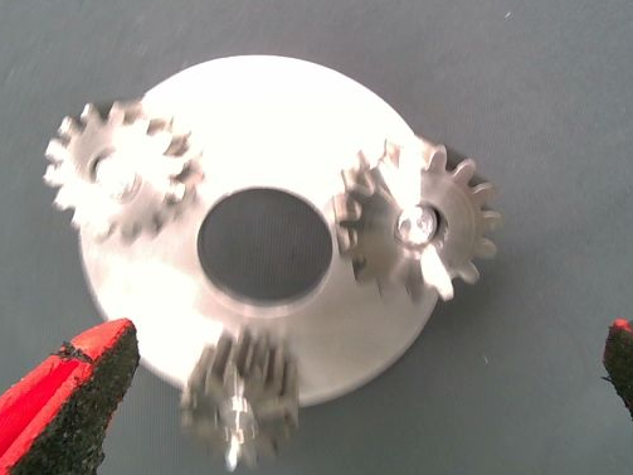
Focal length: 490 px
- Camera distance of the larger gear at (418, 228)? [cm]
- 14.7 cm.
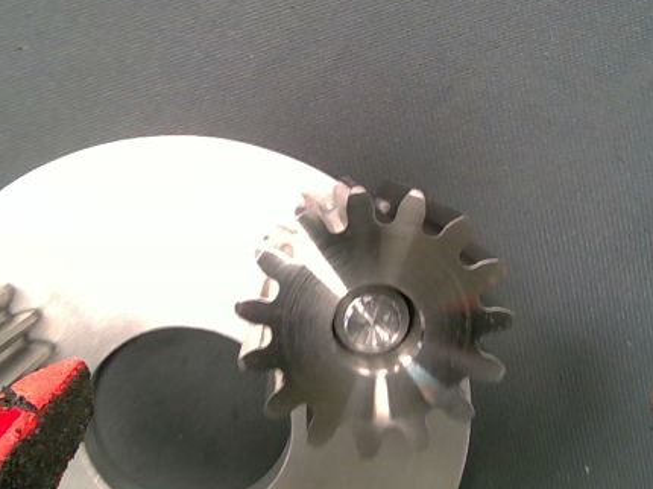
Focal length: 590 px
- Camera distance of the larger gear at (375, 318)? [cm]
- 10.7 cm.
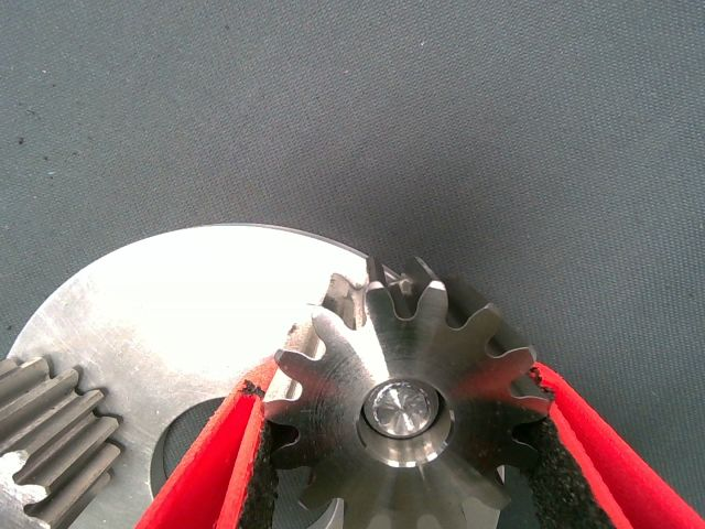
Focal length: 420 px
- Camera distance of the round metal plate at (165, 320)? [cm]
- 10.5 cm.
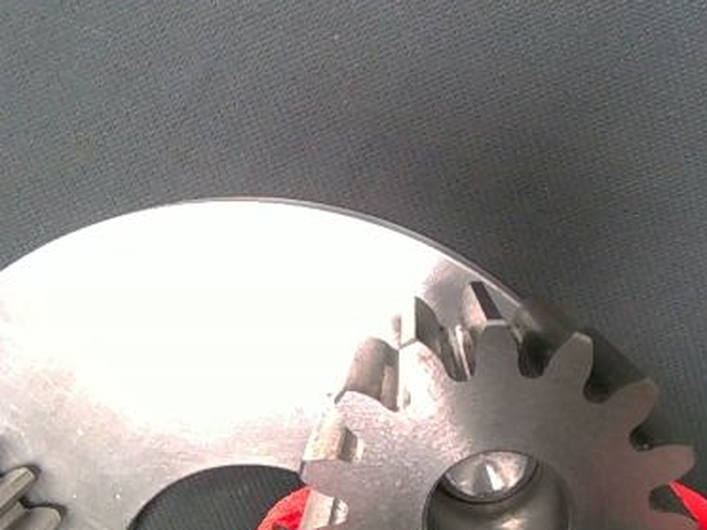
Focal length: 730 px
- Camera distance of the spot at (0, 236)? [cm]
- 12.6 cm.
